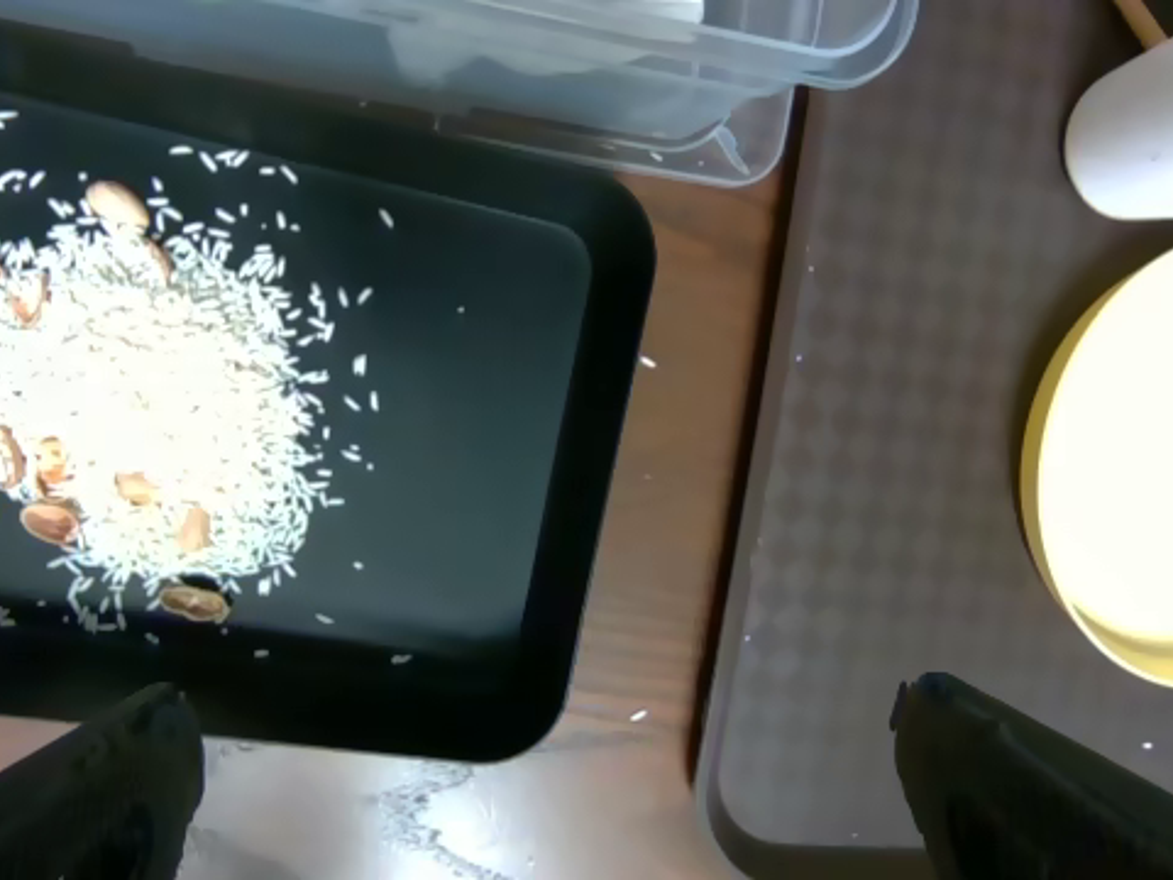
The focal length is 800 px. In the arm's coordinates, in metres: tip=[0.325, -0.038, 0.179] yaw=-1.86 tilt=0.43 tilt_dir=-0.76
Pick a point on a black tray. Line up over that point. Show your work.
Black tray: at (487, 490)
Where the gripper would land: (429, 497)
Gap right in the image ≈ 0.021 m
Gap up in the image ≈ 0.002 m
Image right, in the arm's axes = (cos(yaw), sin(yaw)) = (cos(-1.86), sin(-1.86)) = (-0.285, -0.958)
Image up, in the arm's axes = (-sin(yaw), cos(yaw)) = (0.958, -0.285)
Move = gap right × image right + gap up × image up = 0.021 × (-0.285, -0.958) + 0.002 × (0.958, -0.285) = (-0.004, -0.021) m
Target = tip + move = (0.325, -0.038) + (-0.004, -0.021) = (0.321, -0.059) m
Length of the move = √((-0.004)² + (-0.021)²) = 0.021 m
Lined up before moving (within 0.02 m)? 0.021 ≥ 0.02, so no
